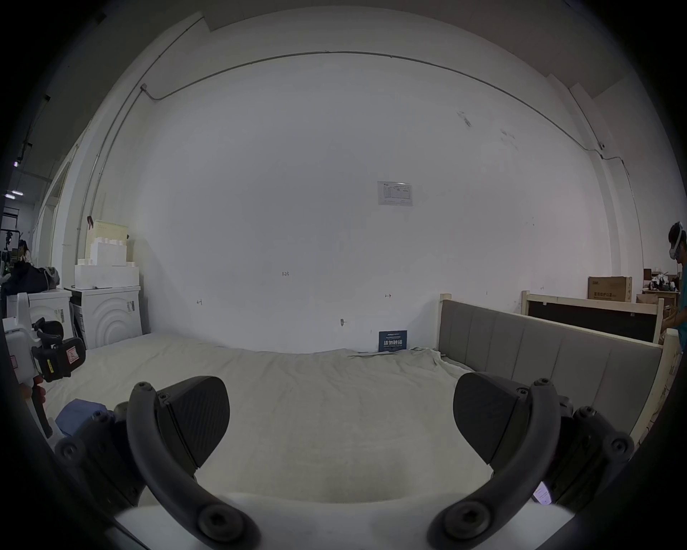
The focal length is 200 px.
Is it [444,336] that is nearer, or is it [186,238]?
[444,336]

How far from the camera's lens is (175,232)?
1157 millimetres

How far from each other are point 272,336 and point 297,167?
107.5 centimetres

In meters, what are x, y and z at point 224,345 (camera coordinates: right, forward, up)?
(-0.792, 1.150, -0.460)

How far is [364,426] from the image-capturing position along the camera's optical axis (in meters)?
0.48

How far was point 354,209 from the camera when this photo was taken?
1180 mm

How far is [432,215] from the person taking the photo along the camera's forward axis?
1187 millimetres

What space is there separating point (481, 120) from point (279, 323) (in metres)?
2.34

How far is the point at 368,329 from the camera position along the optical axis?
1.18 meters

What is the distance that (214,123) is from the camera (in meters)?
1.16

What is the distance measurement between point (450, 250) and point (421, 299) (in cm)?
37.4

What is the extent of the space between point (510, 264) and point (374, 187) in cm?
116.3

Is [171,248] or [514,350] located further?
[171,248]

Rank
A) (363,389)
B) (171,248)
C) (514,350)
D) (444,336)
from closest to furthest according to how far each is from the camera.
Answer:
(514,350)
(363,389)
(444,336)
(171,248)

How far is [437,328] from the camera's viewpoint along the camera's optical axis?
117.6 centimetres

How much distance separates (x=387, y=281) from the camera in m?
1.18

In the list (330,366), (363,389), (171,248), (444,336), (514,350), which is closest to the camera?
(514,350)

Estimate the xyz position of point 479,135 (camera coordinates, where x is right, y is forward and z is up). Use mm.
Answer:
(1142, 1192, 1176)

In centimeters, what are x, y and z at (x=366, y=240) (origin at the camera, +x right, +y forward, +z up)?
(13.5, 118.0, 20.9)

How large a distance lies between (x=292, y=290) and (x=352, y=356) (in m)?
0.51

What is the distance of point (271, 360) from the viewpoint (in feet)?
3.17

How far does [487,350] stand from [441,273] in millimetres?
644

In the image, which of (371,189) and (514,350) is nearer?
(514,350)
